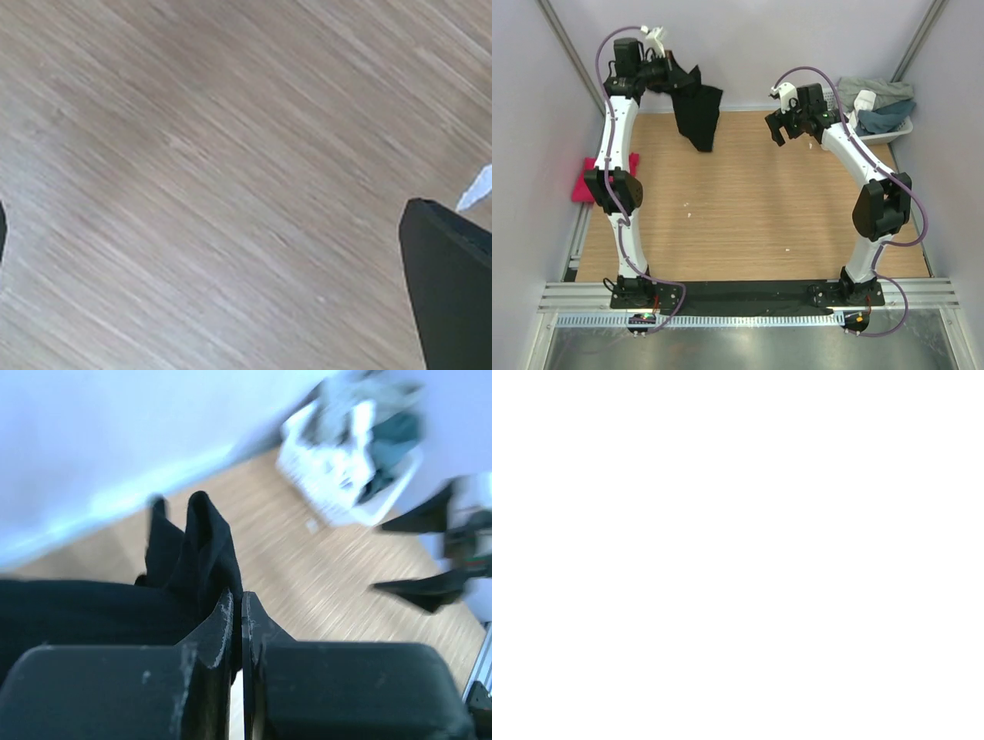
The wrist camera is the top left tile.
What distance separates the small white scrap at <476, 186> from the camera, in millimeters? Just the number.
360
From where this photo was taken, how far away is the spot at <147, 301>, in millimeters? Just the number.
339
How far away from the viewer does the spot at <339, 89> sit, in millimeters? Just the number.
343
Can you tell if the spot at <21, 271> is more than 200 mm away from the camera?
Yes
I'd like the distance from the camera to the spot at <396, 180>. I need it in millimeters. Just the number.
353
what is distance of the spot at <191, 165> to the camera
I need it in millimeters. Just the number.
336
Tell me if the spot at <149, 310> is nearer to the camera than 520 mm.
Yes
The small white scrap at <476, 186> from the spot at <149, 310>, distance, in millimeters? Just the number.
171
